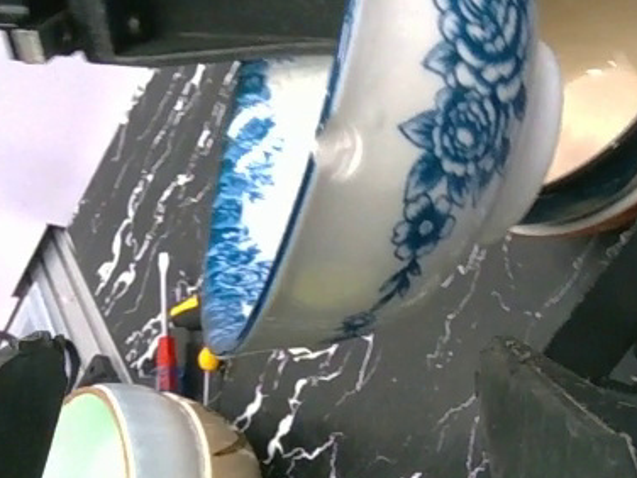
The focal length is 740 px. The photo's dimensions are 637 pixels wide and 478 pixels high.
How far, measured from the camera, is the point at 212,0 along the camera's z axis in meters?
0.20

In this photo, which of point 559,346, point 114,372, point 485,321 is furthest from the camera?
point 114,372

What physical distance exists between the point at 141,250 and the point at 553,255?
39.0 cm

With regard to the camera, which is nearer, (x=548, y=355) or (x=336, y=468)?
(x=548, y=355)

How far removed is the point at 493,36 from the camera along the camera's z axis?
11.4 cm

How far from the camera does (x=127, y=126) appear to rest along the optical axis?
726mm

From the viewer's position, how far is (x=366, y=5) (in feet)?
0.34

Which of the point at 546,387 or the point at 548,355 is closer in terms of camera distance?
the point at 546,387

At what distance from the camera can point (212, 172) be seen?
58.6cm

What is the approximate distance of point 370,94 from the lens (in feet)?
0.34

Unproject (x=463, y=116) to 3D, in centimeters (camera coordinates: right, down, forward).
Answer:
(2.2, -1.9, 11.2)

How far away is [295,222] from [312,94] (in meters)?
0.10

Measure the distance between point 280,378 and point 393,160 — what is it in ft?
1.20

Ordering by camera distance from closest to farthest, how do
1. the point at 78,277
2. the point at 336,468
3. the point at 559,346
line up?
the point at 559,346 → the point at 336,468 → the point at 78,277

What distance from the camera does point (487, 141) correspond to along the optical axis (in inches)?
4.60

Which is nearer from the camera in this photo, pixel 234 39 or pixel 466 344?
pixel 234 39

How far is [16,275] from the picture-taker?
2.600 ft

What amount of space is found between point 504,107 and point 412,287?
33 millimetres

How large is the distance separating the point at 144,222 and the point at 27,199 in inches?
7.48

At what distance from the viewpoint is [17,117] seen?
71.4 centimetres

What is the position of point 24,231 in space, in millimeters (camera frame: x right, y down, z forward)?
(-312, -8, 772)

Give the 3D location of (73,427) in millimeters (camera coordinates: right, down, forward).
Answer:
(-138, 106, 406)

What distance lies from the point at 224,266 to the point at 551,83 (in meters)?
0.09
